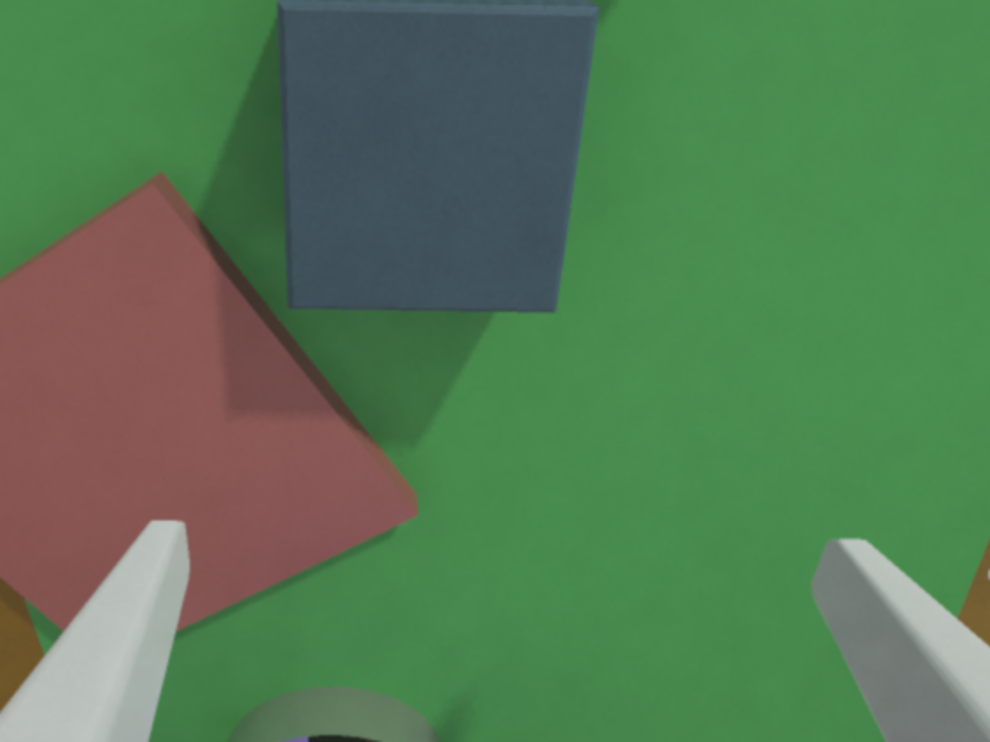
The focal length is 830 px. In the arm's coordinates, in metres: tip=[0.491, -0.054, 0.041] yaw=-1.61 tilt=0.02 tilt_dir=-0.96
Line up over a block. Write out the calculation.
Block: at (431, 142)
Where the gripper would land: (466, 362)
Offset right in the picture ≈ -0.013 m
Offset up in the picture ≈ 0.059 m
Picture right, in the arm's axes = (cos(yaw), sin(yaw)) = (cos(-1.61), sin(-1.61)) = (-0.039, -0.999)
Picture up, in the arm's axes = (-sin(yaw), cos(yaw)) = (0.999, -0.039)
Move = offset right * picture right + offset up * picture up = -0.013 * (-0.039, -0.999) + 0.059 * (0.999, -0.039) = (0.059, 0.011) m
Target = tip + move = (0.491, -0.054) + (0.059, 0.011) = (0.550, -0.043) m
Distance to move = sqrt(0.059^2 + 0.011^2) = 0.060 m
Lined up before moving (within 0.02 m)? 0.060 >= 0.02, so no
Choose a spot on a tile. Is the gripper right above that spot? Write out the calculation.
Tile: at (121, 418)
Where the gripper would land: (466, 362)
Offset right in the picture ≈ -0.076 m
Offset up in the picture ≈ -0.011 m
Picture right, in the arm's axes = (cos(yaw), sin(yaw)) = (cos(-1.61), sin(-1.61)) = (-0.039, -0.999)
Picture up, in the arm's axes = (-sin(yaw), cos(yaw)) = (0.999, -0.039)
Move = offset right * picture right + offset up * picture up = -0.076 * (-0.039, -0.999) + (-0.011) * (0.999, -0.039) = (-0.008, 0.076) m
Target = tip + move = (0.491, -0.054) + (-0.008, 0.076) = (0.483, 0.022) m
Distance to move = sqrt((-0.008)^2 + 0.076^2) = 0.076 m
Lined up (within 0.02 m)? 0.076 >= 0.02, so no
